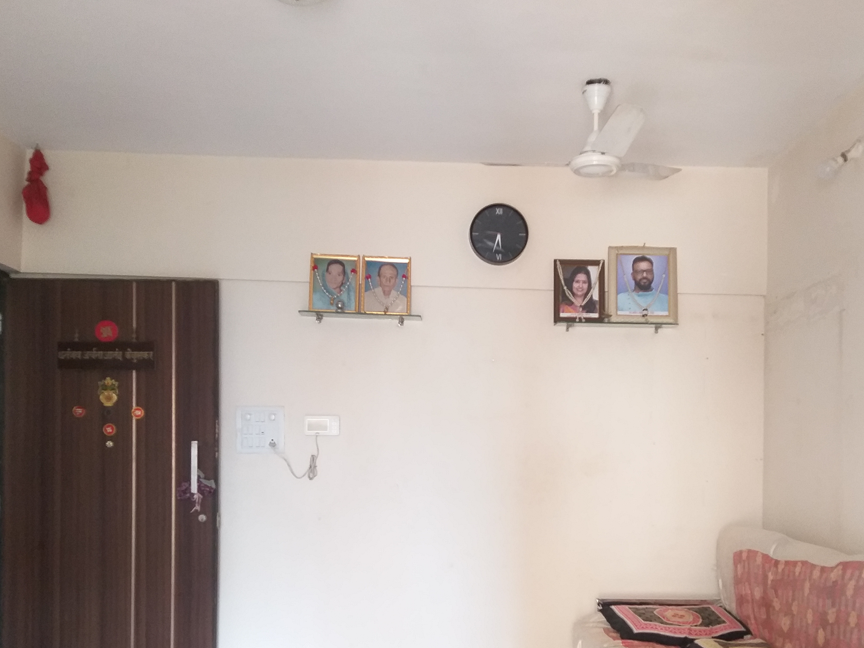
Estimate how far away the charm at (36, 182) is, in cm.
409.3
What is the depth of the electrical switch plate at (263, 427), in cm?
421.0
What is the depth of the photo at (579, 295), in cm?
423.7
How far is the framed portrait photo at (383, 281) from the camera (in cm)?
425.2
